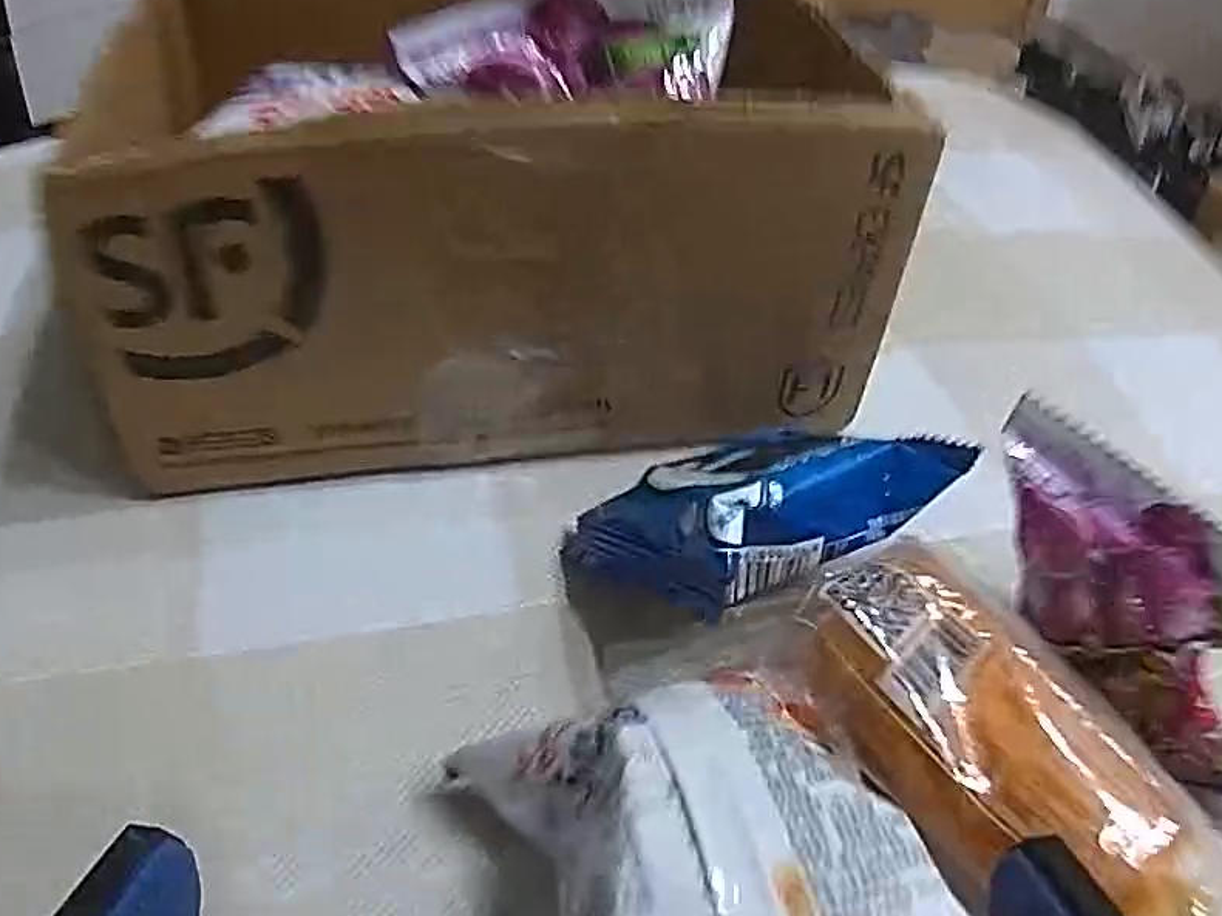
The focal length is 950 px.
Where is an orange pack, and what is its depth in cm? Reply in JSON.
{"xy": [1008, 739], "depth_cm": 18.3}
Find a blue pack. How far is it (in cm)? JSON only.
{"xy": [760, 522], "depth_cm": 22.0}
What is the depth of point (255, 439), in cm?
25.5
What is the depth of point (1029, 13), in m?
2.28
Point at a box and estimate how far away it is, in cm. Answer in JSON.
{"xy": [467, 291], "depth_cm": 23.2}
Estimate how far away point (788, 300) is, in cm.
25.5
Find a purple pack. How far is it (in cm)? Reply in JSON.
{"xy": [1131, 553], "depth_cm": 20.2}
